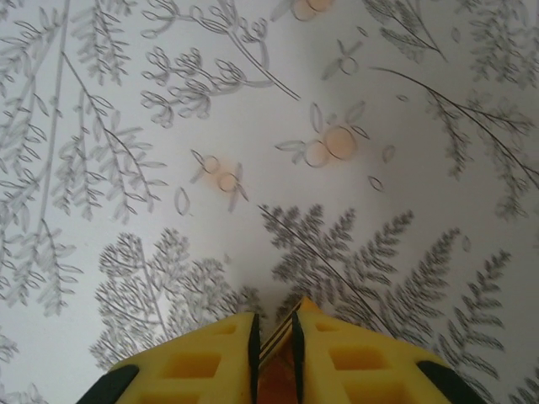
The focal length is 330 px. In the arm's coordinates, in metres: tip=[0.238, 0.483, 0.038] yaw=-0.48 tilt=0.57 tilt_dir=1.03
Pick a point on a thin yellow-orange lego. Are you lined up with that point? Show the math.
Thin yellow-orange lego: at (275, 377)
Where the gripper would land: (273, 312)
Error right in the picture ≈ 0.000 m
Error up in the picture ≈ -0.020 m
Picture right, in the arm's axes = (cos(yaw), sin(yaw)) = (cos(-0.48), sin(-0.48)) = (0.887, -0.462)
Picture up, in the arm's axes = (-sin(yaw), cos(yaw)) = (0.462, 0.887)
Move = error right · picture right + error up · picture up = 0.000 · (0.887, -0.462) + (-0.020) · (0.462, 0.887) = (-0.009, -0.018) m
Goal = tip + move = (0.238, 0.483) + (-0.009, -0.018) = (0.229, 0.465) m
Length of the move = √((-0.009)² + (-0.018)²) = 0.02012 m
Lined up (within 0.02 m)? 0.02012 ≥ 0.02, so no
